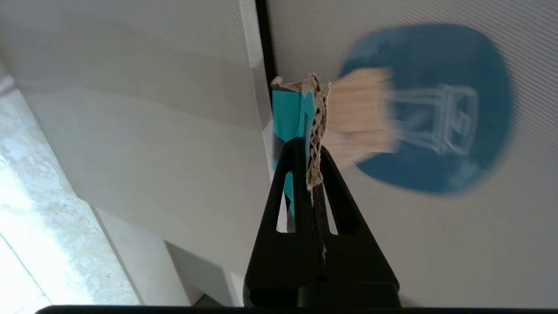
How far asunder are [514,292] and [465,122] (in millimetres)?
102

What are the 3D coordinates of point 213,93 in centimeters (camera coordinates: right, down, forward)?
(-4.9, -4.9, 20.7)

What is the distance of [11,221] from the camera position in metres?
0.497

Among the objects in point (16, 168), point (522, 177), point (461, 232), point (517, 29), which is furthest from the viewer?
point (16, 168)

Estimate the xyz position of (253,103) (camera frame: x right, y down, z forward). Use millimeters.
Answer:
(-18, -38, 191)

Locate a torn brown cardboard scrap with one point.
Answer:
(315, 131)

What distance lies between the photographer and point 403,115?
0.148 meters

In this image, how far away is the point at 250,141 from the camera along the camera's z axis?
0.211 metres

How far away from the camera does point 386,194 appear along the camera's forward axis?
17.8cm

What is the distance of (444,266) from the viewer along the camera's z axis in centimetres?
17.5

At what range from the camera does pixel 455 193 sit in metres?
0.150

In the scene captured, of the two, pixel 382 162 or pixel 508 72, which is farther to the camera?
pixel 382 162

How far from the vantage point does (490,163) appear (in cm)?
13.2

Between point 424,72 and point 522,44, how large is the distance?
3.5cm

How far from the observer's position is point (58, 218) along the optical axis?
550mm

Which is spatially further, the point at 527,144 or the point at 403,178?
the point at 403,178

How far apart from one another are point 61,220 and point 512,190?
0.696 metres

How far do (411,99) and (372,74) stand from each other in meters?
0.023
